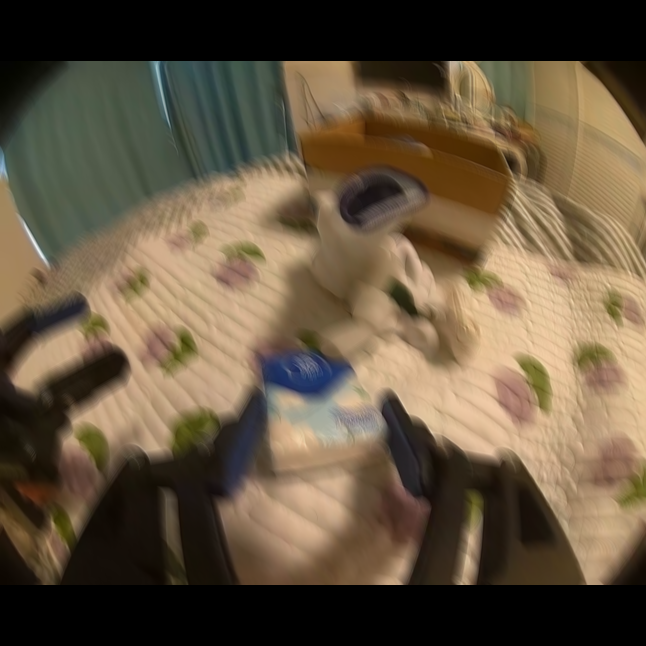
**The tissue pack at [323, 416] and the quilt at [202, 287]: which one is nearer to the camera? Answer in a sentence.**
From the camera's viewpoint, the closer of the tissue pack at [323, 416] and the quilt at [202, 287] is the tissue pack.

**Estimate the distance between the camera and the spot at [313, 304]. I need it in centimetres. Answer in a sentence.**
The depth of the spot at [313, 304] is 21.1 cm.

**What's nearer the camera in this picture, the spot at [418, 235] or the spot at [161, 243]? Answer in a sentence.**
Between the spot at [418, 235] and the spot at [161, 243], the one more in the foreground is the spot at [418, 235].

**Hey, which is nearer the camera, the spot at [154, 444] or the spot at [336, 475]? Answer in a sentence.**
Of the spot at [336, 475] and the spot at [154, 444], the one nearer the lens is the spot at [336, 475].

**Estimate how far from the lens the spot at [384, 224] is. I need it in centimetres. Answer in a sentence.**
In this image, the depth of the spot at [384, 224] is roughly 13.0 cm.

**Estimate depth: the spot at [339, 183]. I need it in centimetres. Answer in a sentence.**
The spot at [339, 183] is at a depth of 23.1 cm.

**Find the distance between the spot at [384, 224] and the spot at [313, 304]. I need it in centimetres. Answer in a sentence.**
distance from the spot at [384, 224] to the spot at [313, 304] is roughly 9.9 cm

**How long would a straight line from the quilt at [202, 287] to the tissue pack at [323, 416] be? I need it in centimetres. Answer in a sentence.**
The distance separating the quilt at [202, 287] and the tissue pack at [323, 416] is roughly 19.6 cm.

